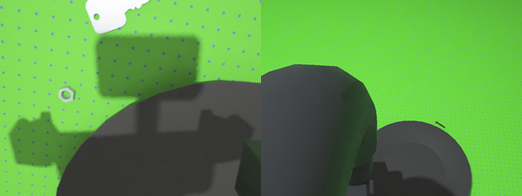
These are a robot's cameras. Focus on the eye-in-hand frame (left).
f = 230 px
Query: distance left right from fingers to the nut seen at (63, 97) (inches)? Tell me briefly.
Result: Looks like 1.4 inches to the left.
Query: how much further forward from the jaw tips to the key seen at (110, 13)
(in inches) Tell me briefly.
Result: 3.3 inches in the pointing direction.
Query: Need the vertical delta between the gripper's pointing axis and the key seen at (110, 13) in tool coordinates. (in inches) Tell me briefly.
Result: Target offset 1.9 inches up.
